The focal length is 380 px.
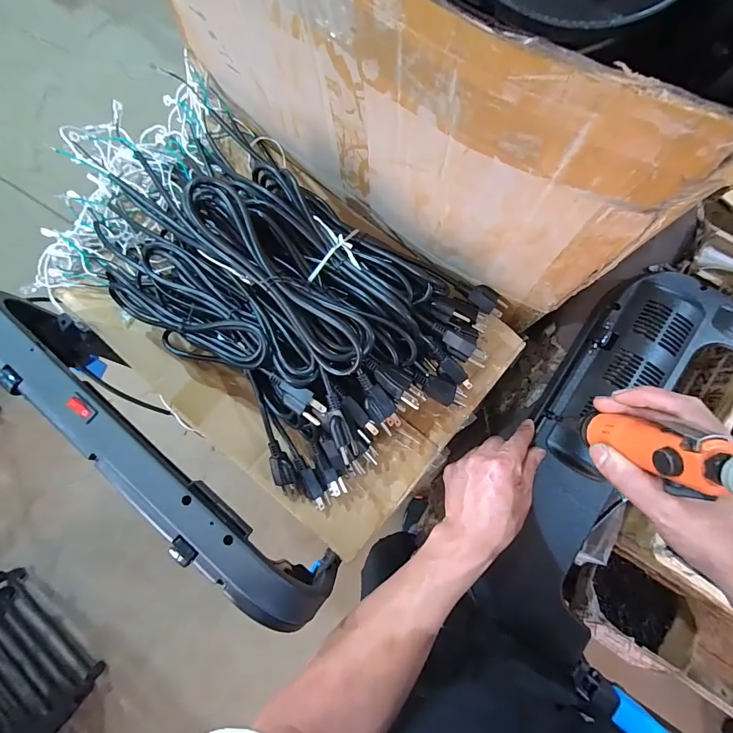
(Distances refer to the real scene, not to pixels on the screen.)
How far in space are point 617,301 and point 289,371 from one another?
413 mm

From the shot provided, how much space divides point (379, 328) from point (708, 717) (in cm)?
162.9

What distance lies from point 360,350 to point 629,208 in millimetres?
226

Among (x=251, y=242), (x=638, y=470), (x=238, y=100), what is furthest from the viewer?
(x=238, y=100)

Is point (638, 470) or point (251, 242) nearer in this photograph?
point (638, 470)

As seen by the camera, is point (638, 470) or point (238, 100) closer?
point (638, 470)

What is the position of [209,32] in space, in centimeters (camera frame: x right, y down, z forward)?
(-16.2, -34.5, 39.5)

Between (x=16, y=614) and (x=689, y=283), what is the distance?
209.2cm

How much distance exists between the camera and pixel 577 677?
0.43 meters

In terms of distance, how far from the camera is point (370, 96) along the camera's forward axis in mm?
311

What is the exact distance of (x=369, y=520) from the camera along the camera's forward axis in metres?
0.45

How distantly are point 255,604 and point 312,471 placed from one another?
0.471 ft

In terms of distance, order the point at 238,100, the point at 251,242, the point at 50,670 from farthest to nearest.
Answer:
the point at 50,670
the point at 238,100
the point at 251,242

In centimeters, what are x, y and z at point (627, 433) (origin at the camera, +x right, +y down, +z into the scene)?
(21.4, 5.4, 31.3)

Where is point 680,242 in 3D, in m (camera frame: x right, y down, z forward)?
(0.457, -0.181, 0.557)

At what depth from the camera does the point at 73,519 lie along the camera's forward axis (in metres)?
1.43

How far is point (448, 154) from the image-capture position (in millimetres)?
304

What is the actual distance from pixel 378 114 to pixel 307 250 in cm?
14.4

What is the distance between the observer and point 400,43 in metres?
0.25

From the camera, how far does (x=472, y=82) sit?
236 mm

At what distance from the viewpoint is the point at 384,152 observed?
359mm

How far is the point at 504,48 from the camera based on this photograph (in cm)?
21.1
